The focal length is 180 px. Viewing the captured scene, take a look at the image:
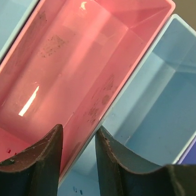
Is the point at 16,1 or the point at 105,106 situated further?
the point at 16,1

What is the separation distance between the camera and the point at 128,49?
0.545 ft

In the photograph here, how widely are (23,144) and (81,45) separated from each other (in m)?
0.120

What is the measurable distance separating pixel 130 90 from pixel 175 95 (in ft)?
0.161

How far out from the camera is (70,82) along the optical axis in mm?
193

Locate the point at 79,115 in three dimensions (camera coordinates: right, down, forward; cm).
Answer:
(-1.8, 1.7, 17.7)

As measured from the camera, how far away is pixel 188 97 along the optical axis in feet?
0.624

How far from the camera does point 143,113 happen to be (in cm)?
22.0

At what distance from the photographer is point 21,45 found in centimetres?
12.3

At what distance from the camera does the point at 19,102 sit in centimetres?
18.3

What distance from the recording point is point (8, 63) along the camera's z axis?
11.9 cm

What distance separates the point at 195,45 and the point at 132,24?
62mm

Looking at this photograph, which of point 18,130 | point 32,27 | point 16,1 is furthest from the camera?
point 18,130

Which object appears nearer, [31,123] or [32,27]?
[32,27]

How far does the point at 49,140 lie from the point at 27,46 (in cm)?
8.3

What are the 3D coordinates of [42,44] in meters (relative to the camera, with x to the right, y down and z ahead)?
(-0.056, -0.054, 0.180)

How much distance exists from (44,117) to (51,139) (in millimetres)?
95

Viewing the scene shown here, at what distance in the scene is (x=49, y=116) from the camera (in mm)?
193

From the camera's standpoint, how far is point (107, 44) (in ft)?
0.638

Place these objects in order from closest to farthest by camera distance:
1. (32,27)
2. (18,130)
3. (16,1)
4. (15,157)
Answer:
(15,157) → (32,27) → (16,1) → (18,130)

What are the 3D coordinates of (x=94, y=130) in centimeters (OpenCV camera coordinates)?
(-0.3, 2.3, 12.9)

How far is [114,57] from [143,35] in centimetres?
4.3
